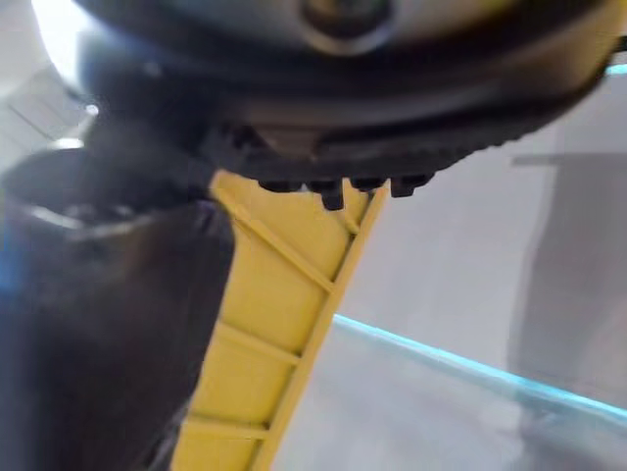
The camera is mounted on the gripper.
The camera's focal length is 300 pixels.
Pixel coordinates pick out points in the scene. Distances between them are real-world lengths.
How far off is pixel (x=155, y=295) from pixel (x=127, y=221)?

0.014 m

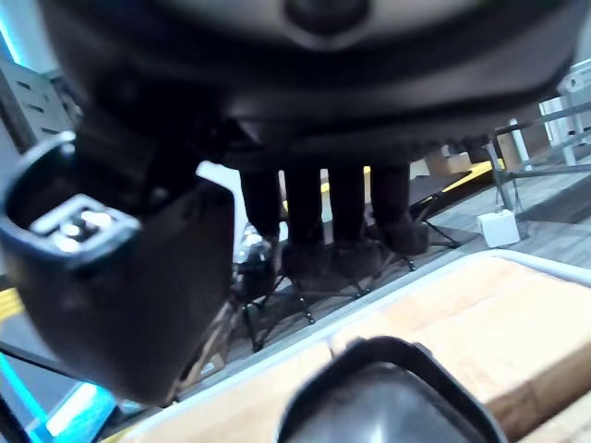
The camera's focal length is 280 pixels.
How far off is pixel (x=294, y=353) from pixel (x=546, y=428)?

0.229 m

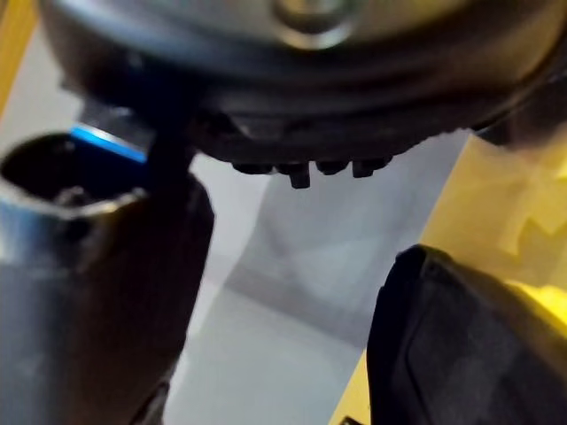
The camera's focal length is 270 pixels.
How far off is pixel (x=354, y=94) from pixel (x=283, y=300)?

0.700 m

